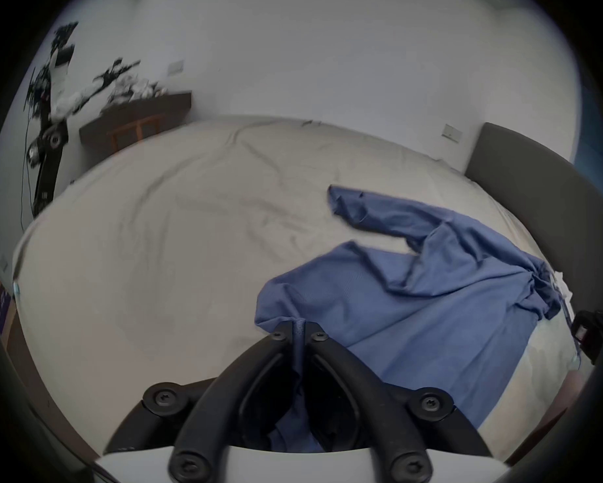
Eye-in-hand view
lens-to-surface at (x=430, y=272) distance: 18 centimetres.
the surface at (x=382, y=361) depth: 11 centimetres.
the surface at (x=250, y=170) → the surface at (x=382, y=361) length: 38 centimetres.
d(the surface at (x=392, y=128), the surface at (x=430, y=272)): 128 centimetres.
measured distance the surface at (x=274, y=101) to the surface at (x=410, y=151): 95 centimetres.
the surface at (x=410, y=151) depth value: 95 centimetres.
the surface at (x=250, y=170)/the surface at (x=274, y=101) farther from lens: The surface at (x=274, y=101).
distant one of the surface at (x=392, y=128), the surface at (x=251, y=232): The surface at (x=392, y=128).
